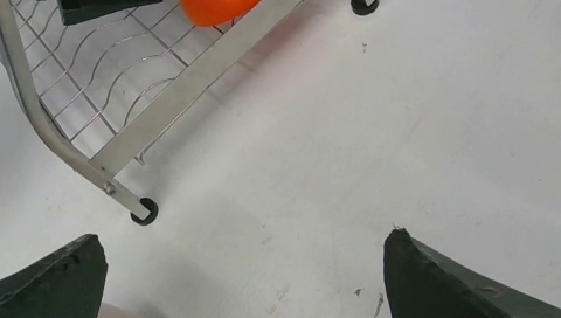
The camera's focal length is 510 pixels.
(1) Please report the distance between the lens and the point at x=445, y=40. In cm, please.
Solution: about 41 cm
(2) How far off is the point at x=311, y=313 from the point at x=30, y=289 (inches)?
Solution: about 11 in
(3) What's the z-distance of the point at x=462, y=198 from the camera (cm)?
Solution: about 35 cm
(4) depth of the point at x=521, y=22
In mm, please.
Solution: about 394 mm
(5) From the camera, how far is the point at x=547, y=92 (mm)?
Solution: about 362 mm
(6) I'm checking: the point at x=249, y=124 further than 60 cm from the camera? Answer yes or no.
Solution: no
